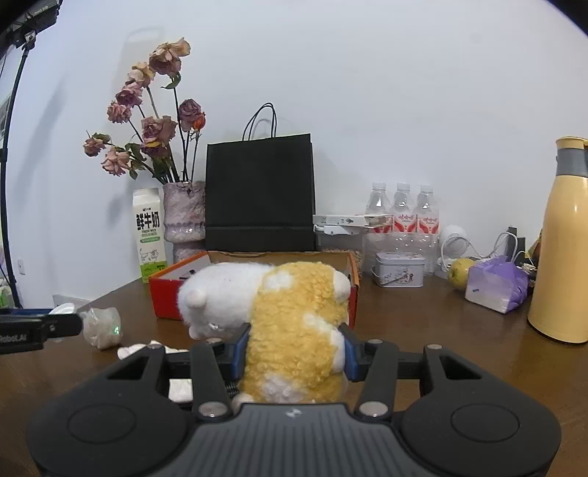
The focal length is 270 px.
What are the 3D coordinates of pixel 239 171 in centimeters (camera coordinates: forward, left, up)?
(57.1, 12.2, 20.6)

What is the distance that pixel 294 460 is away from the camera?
0.134ft

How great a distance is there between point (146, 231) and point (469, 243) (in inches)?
30.17

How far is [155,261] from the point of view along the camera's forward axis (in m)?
0.60

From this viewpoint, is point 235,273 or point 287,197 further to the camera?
point 287,197

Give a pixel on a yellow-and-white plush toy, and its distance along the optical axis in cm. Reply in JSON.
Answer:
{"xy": [279, 312], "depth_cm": 12.9}

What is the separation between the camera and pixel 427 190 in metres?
0.59

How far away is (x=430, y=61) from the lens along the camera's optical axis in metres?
0.52

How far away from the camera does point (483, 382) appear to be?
58 millimetres

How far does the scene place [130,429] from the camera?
0.04 meters

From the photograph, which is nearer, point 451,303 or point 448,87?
point 451,303

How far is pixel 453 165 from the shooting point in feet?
1.93

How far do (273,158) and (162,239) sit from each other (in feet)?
1.07

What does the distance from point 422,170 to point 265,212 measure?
405 millimetres

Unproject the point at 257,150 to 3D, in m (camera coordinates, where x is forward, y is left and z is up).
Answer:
(0.554, 0.082, 0.249)

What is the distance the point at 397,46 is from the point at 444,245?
55.5 cm

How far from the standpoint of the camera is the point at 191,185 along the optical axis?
583 mm

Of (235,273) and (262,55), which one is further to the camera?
(262,55)
